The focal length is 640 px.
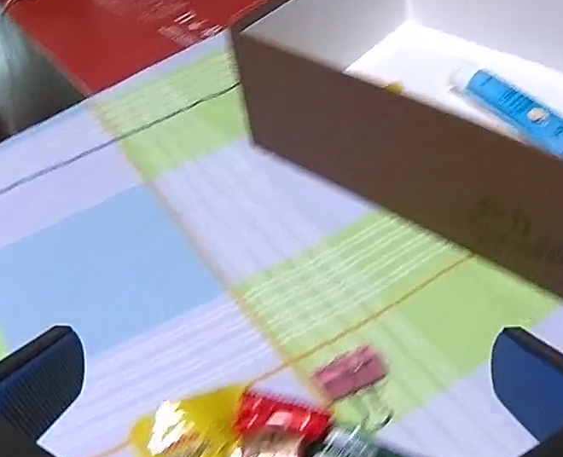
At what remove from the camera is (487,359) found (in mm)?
380

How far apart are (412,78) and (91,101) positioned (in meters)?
0.327

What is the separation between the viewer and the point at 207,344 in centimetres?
42.0

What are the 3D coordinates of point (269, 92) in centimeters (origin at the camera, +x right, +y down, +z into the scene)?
(-1.0, -10.3, 47.5)

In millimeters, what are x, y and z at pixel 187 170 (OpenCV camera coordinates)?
(-81, -50, 540)

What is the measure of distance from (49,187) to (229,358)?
258 millimetres

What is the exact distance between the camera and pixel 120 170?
1.815 feet

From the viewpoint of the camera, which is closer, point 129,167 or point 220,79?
point 129,167

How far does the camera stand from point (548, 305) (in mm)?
395

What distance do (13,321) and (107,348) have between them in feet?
0.289

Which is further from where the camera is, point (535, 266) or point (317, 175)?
point (317, 175)

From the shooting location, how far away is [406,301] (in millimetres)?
418

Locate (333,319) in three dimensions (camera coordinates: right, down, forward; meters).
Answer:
(0.035, 0.060, 0.419)

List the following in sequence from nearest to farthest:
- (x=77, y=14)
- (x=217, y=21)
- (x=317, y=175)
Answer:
(x=317, y=175) < (x=217, y=21) < (x=77, y=14)

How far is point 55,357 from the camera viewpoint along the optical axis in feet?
0.383

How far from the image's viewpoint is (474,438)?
34.6cm

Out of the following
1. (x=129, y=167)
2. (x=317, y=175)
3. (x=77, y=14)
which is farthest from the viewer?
(x=77, y=14)

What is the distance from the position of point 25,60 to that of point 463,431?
2312 millimetres

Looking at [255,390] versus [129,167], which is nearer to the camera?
[255,390]

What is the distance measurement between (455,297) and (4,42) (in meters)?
2.473

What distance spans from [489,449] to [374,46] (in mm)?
420

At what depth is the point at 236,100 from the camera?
0.597 meters

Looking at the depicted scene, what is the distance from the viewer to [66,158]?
578 millimetres
